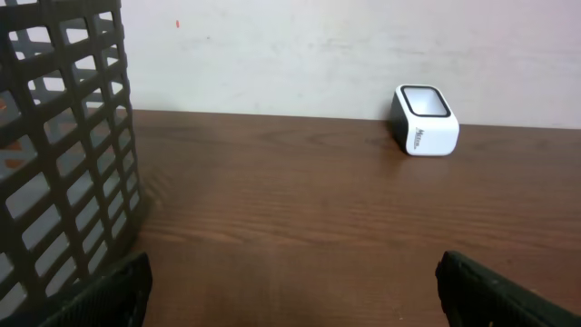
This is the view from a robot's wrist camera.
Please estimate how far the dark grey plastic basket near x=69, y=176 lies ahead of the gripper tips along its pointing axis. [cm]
Only counting the approach direction, the dark grey plastic basket is forward of the fingertip plane by 9.4 cm.
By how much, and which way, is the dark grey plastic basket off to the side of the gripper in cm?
For the fingers to line up with the dark grey plastic basket, the hand should shift 14.3 cm to the left.
